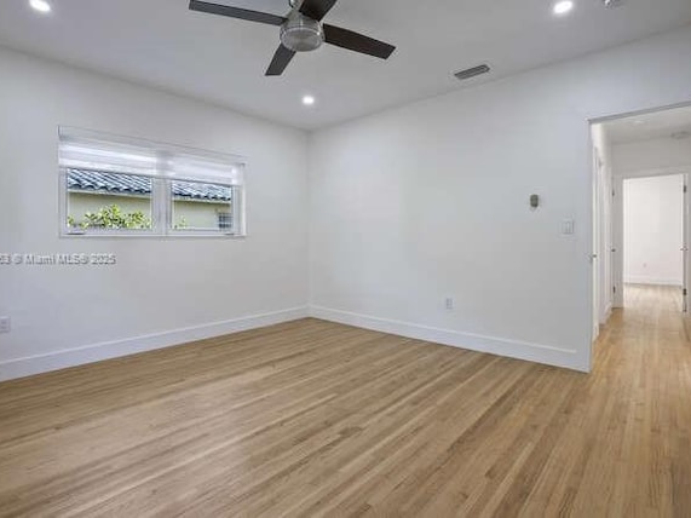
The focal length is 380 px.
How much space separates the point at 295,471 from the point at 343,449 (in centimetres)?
31

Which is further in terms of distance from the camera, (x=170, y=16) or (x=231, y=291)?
(x=231, y=291)

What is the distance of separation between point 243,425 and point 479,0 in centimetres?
318

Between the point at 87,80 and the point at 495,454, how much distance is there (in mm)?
4505

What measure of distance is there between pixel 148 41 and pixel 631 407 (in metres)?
4.57

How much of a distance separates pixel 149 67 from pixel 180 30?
0.81 meters

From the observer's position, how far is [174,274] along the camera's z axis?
4.19m

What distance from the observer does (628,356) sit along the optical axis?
3795 millimetres

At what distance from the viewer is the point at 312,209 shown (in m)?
5.65

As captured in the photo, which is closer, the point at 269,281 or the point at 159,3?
the point at 159,3

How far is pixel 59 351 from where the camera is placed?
3406mm

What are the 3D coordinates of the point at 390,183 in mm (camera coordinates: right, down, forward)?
(555, -944, 4704)

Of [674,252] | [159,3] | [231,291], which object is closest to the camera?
[159,3]

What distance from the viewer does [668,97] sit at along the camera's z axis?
2915 millimetres

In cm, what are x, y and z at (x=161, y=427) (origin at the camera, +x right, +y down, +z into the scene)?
(-116, 106, 235)

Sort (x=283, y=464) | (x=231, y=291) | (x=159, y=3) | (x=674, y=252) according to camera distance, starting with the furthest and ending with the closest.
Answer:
(x=674, y=252) → (x=231, y=291) → (x=159, y=3) → (x=283, y=464)

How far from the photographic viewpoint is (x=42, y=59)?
10.7 ft

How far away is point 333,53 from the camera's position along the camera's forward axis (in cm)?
323

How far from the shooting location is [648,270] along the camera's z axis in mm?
8906

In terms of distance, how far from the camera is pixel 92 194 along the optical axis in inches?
146

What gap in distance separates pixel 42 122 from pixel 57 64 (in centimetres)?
55

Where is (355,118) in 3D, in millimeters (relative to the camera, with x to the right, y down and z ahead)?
(124, -1868, 4987)

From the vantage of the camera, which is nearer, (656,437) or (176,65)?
(656,437)
